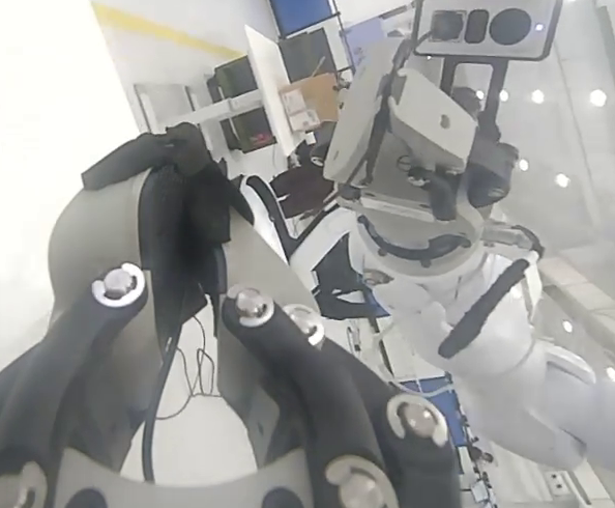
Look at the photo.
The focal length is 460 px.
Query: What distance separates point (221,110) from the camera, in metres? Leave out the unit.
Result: 2.108
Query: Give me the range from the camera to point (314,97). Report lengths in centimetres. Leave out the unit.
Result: 216.5
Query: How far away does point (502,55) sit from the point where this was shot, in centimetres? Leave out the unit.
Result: 26.5
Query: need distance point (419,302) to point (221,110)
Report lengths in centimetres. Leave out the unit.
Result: 194.8
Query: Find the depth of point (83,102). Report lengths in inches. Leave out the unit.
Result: 18.1
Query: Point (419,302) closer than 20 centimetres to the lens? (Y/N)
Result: N
